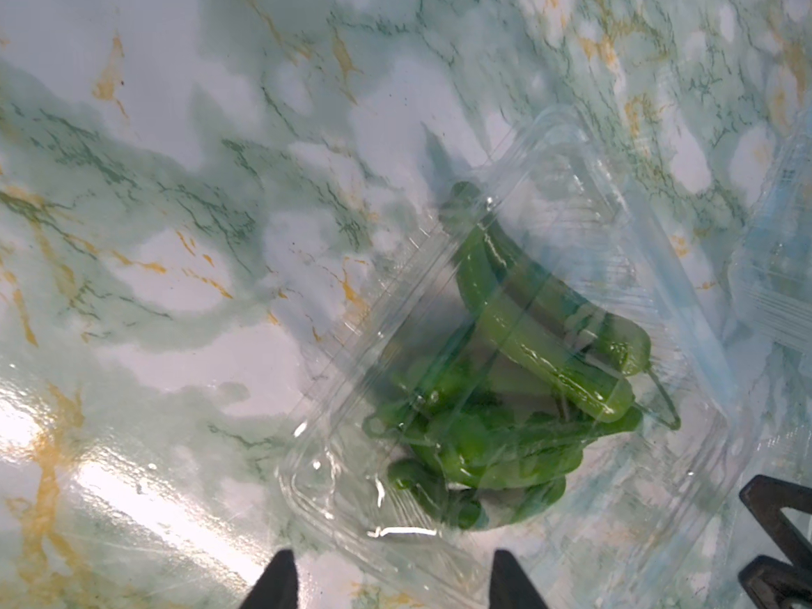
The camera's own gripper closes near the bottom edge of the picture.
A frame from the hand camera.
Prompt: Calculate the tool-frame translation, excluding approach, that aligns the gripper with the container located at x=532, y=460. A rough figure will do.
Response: Right 2 in and down 2 in.

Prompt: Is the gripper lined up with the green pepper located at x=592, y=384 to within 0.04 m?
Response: no

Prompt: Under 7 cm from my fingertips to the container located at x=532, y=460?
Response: no

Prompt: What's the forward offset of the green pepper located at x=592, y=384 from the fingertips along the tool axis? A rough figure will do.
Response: Approx. 4 in.

